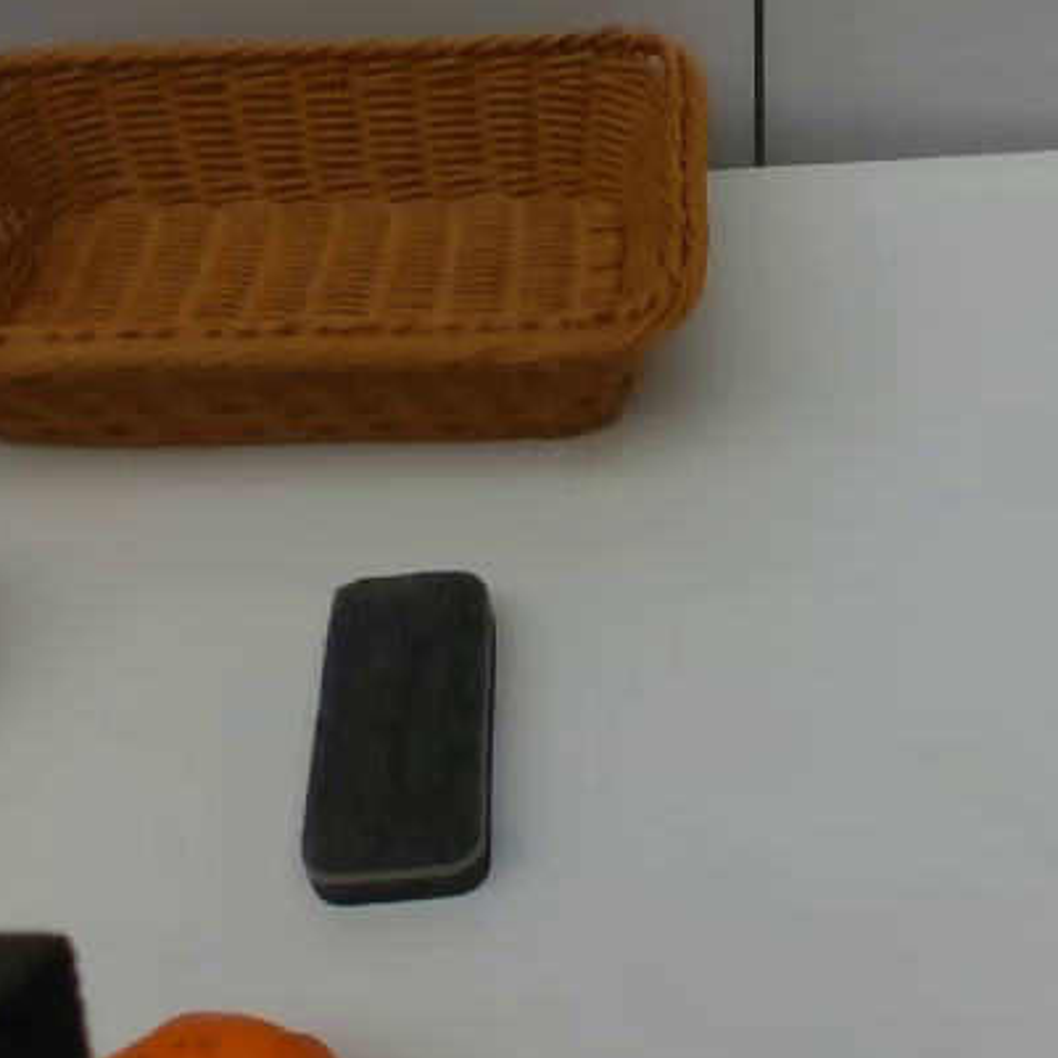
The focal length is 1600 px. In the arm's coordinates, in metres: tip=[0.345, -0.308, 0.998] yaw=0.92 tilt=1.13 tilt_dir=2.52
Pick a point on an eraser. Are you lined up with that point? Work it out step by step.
Eraser: at (402, 732)
Spot straight below the gripper: below the picture
Gap right in the picture ~ -0.078 m
Gap up in the picture ~ 0.215 m
Picture right, in the arm's axes = (cos(yaw), sin(yaw)) = (cos(0.92), sin(0.92)) = (0.606, 0.796)
Picture up, in the arm's axes = (-sin(yaw), cos(yaw)) = (-0.796, 0.606)
Move = gap right * picture right + gap up * picture up = -0.078 * (0.606, 0.796) + 0.215 * (-0.796, 0.606) = (-0.218, 0.068) m
Goal = tip + move = (0.345, -0.308) + (-0.218, 0.068) = (0.127, -0.240) m
Length of the move = sqrt((-0.218)**2 + 0.068**2) = 0.228 m
Lined up (within 0.02 m)? 0.228 >= 0.02, so no
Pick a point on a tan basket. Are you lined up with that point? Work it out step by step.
Tan basket: at (278, 386)
Spot straight below the gripper: below the picture
Gap right in the picture ~ -0.125 m
Gap up in the picture ~ 0.339 m
Picture right, in the arm's axes = (cos(yaw), sin(yaw)) = (cos(0.92), sin(0.92)) = (0.606, 0.796)
Picture up, in the arm's axes = (-sin(yaw), cos(yaw)) = (-0.796, 0.606)
Move = gap right * picture right + gap up * picture up = -0.125 * (0.606, 0.796) + 0.339 * (-0.796, 0.606) = (-0.346, 0.106) m
Goal = tip + move = (0.345, -0.308) + (-0.346, 0.106) = (-0.001, -0.202) m
Length of the move = sqrt((-0.346)**2 + 0.106**2) = 0.362 m
Lined up (within 0.02 m)? 0.362 >= 0.02, so no
